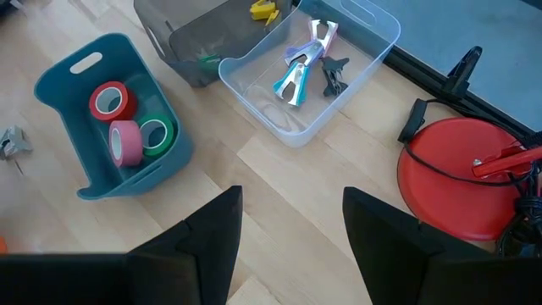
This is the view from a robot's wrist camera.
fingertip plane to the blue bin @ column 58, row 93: 0.287 m
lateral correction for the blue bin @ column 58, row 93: left
